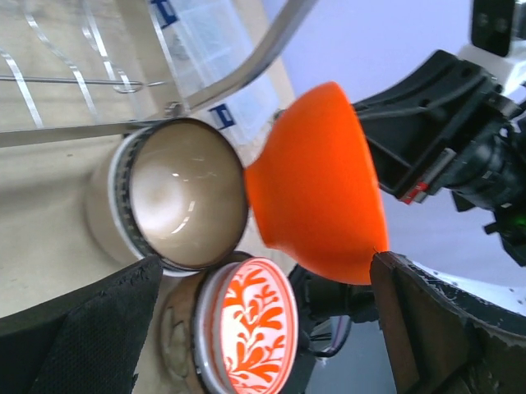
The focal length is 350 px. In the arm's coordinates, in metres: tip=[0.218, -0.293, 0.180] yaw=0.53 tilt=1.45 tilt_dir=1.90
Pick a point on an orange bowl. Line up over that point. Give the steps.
Orange bowl: at (315, 199)
Where the gripper would land: (45, 305)
Offset right in the image ≈ 0.004 m
Offset up in the image ≈ 0.027 m
Image right, in the arm's axes = (cos(yaw), sin(yaw)) = (cos(0.53), sin(0.53)) = (0.863, 0.506)
Image up, in the arm's axes = (-sin(yaw), cos(yaw)) = (-0.506, 0.863)
Move = offset right × image right + offset up × image up = 0.004 × (0.863, 0.506) + 0.027 × (-0.506, 0.863) = (-0.010, 0.025) m
Goal = tip + move = (0.218, -0.293) + (-0.010, 0.025) = (0.208, -0.268) m
Distance to move = √((-0.010)² + 0.025²) = 0.027 m
Lined up before moving (within 0.02 m)? 0.027 ≥ 0.02, so no
